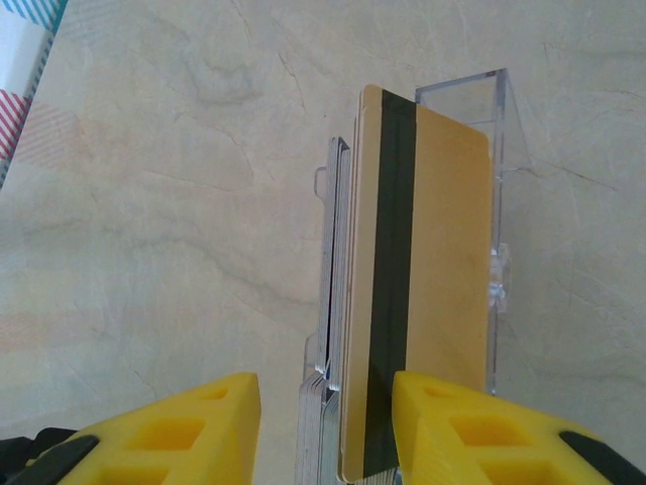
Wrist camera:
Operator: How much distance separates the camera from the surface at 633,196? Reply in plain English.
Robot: The surface at 633,196 has a depth from the camera of 16 centimetres.
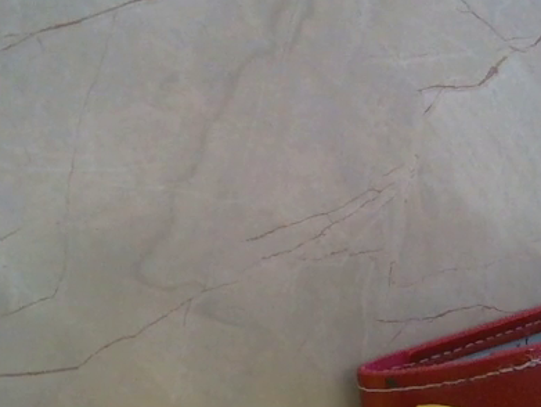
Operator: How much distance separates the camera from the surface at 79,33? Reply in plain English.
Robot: The surface at 79,33 has a depth from the camera of 9 centimetres.
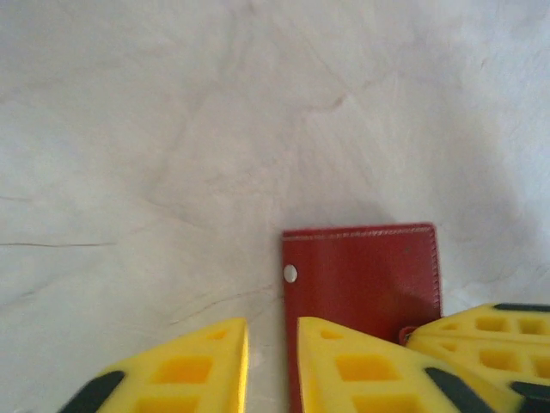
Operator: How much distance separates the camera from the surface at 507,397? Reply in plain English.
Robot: The surface at 507,397 has a depth from the camera of 9 centimetres.
